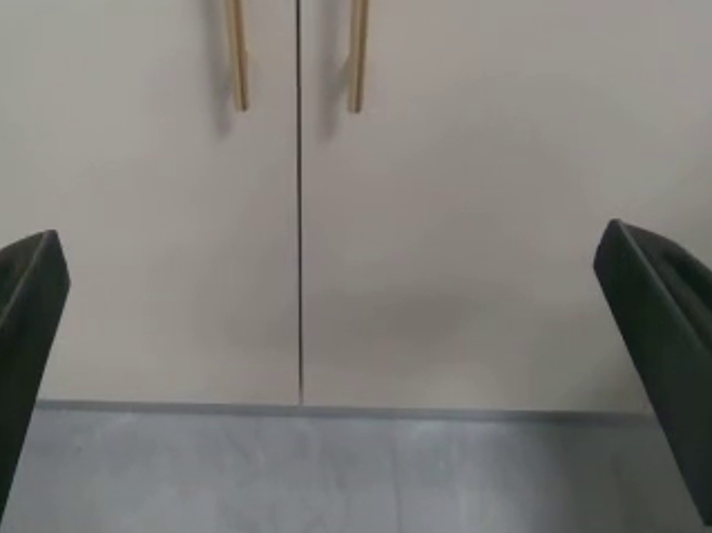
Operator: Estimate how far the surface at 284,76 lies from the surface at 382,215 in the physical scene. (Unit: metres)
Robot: ~0.161 meters
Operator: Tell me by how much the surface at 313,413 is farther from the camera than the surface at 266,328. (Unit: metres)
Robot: ~0.205 meters
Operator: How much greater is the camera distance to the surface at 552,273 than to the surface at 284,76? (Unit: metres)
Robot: ~0.174 meters
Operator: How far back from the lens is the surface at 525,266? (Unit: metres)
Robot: ~0.692 meters
